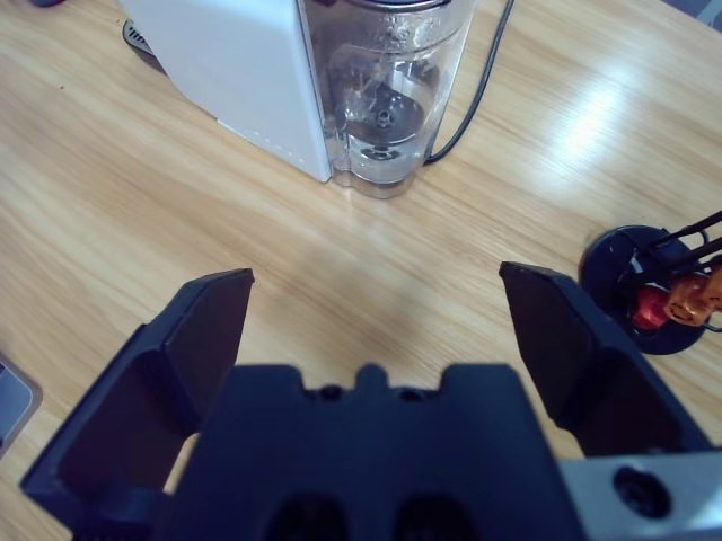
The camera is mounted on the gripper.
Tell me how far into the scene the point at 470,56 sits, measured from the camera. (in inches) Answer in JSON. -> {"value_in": 13.6}
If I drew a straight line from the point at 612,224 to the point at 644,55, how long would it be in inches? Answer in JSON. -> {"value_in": 8.5}
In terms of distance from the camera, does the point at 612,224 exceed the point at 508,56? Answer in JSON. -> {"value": false}
